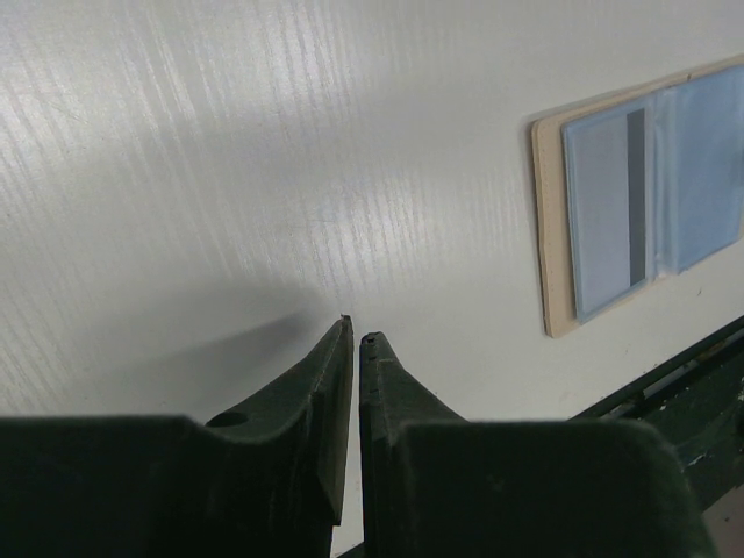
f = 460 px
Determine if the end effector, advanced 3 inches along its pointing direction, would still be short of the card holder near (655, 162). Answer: Yes
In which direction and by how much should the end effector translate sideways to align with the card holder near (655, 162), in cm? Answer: Right 14.3 centimeters
